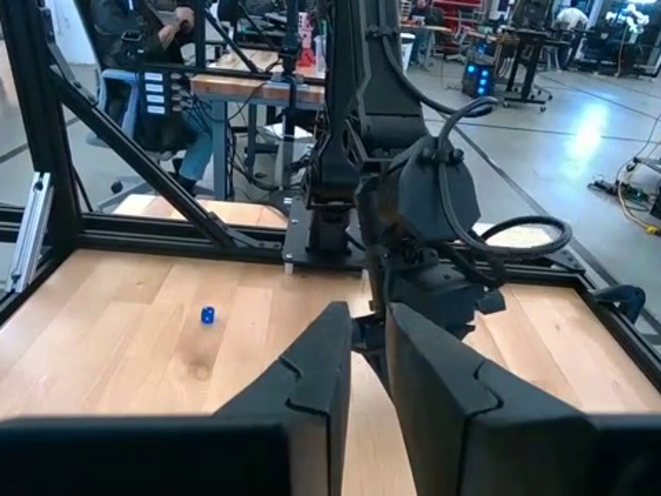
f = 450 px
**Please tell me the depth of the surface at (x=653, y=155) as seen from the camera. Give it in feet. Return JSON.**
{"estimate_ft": 12.6}

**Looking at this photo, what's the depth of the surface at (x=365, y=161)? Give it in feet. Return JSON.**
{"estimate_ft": 1.3}

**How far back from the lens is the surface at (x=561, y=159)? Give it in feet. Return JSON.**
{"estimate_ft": 13.3}

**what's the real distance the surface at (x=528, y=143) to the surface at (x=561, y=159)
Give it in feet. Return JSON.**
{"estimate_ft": 1.4}

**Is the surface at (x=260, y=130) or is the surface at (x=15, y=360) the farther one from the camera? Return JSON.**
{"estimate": "surface at (x=260, y=130)"}

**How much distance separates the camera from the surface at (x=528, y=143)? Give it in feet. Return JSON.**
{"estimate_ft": 14.5}

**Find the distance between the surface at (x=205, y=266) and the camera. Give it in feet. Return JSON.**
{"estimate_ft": 2.0}

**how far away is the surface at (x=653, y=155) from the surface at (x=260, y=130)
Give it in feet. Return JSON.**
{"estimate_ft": 11.1}

